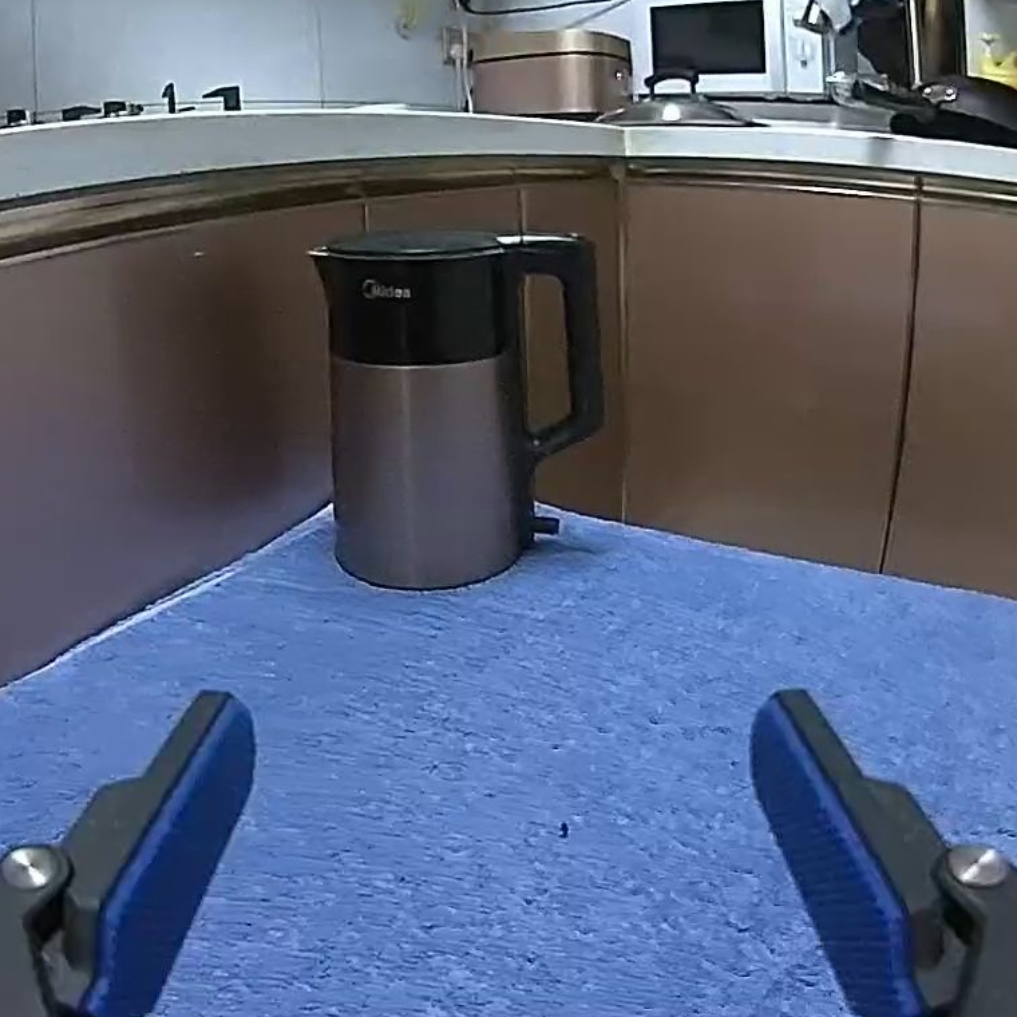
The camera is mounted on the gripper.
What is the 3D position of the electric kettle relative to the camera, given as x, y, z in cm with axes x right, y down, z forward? -4.6, -1.8, 55.9
